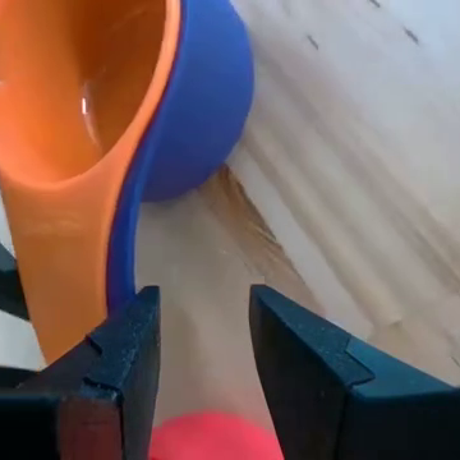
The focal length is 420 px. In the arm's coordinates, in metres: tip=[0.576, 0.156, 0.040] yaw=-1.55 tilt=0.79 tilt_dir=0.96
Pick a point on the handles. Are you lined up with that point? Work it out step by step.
Handles: pixel (88, 275)
Spot straight below the gripper: (270, 293)
Gap right in the picture: about -0.025 m
Gap up in the picture: about 0.007 m
Picture right, in the arm's axes = (cos(yaw), sin(yaw)) = (cos(-1.55), sin(-1.55)) = (0.021, -1.000)
Picture up, in the arm's axes = (-sin(yaw), cos(yaw)) = (1.000, 0.021)
Move = gap right * picture right + gap up * picture up = -0.025 * (0.021, -1.000) + 0.007 * (1.000, 0.021) = (0.006, 0.025) m
Target = tip + move = (0.576, 0.156) + (0.006, 0.025) = (0.582, 0.181) m
Length of the move = sqrt(0.006^2 + 0.025^2) = 0.026 m
Lined up (within 0.02 m)? 0.026 >= 0.02, so no
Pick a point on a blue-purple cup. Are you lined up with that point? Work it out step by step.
Blue-purple cup: pixel (207, 90)
Spot straight below the gripper: (270, 293)
Gap right in the picture: about 0.002 m
Gap up in the picture: about 0.055 m
Picture right, in the arm's axes = (cos(yaw), sin(yaw)) = (cos(-1.55), sin(-1.55)) = (0.021, -1.000)
Picture up, in the arm's axes = (-sin(yaw), cos(yaw)) = (1.000, 0.021)
Move = gap right * picture right + gap up * picture up = 0.002 * (0.021, -1.000) + 0.055 * (1.000, 0.021) = (0.055, -0.001) m
Target = tip + move = (0.576, 0.156) + (0.055, -0.001) = (0.631, 0.155) m
Length of the move = sqrt(0.055^2 + (-0.001)^2) = 0.055 m
Lined up (within 0.02 m)? 0.055 >= 0.02, so no
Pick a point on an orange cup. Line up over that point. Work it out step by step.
Orange cup: pixel (73, 102)
Spot straight below the gripper: (270, 293)
Gap right in the picture: about -0.065 m
Gap up in the picture: about 0.070 m
Picture right, in the arm's axes = (cos(yaw), sin(yaw)) = (cos(-1.55), sin(-1.55)) = (0.021, -1.000)
Picture up, in the arm's axes = (-sin(yaw), cos(yaw)) = (1.000, 0.021)
Move = gap right * picture right + gap up * picture up = -0.065 * (0.021, -1.000) + 0.070 * (1.000, 0.021) = (0.069, 0.066) m
Target = tip + move = (0.576, 0.156) + (0.069, 0.066) = (0.645, 0.222) m
Length of the move = sqrt(0.069^2 + 0.066^2) = 0.095 m
Lined up already (within 0.02 m)? 0.095 >= 0.02, so no
